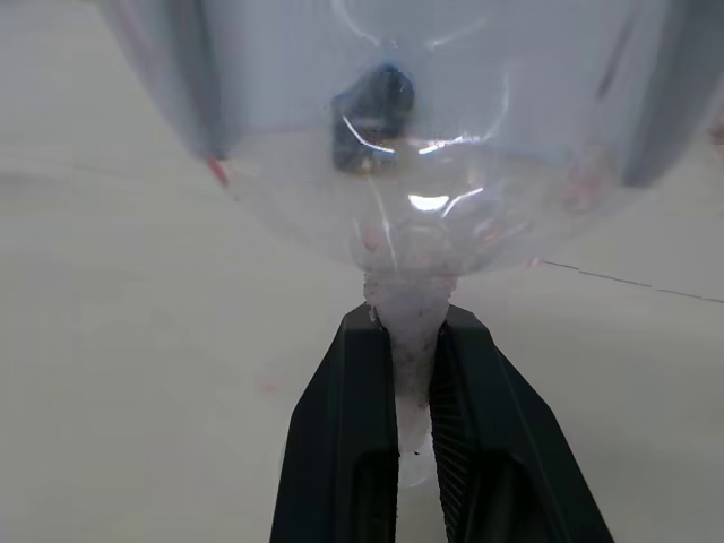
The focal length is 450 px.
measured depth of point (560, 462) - 6.1 cm
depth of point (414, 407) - 8.2 cm
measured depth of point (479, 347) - 7.4 cm
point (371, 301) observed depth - 7.5 cm
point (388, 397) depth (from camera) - 6.5 cm
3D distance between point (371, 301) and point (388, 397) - 1.7 cm
